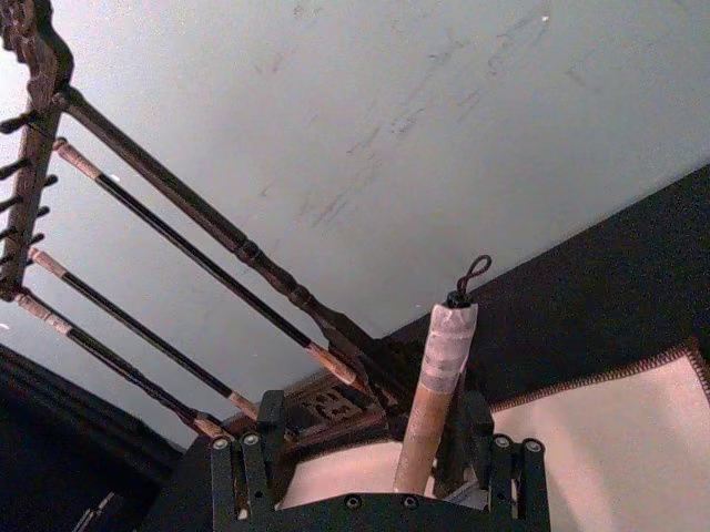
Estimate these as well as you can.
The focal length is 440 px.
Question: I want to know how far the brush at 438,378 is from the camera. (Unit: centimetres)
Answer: Around 15.9 centimetres

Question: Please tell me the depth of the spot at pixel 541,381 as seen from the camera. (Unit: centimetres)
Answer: Around 29.3 centimetres

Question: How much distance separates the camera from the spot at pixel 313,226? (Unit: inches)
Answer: Around 18.3 inches

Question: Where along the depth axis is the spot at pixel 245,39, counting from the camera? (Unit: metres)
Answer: Around 0.352 metres

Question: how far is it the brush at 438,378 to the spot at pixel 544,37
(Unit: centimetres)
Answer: Around 25.7 centimetres

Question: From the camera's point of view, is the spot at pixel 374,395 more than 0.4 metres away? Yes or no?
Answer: No

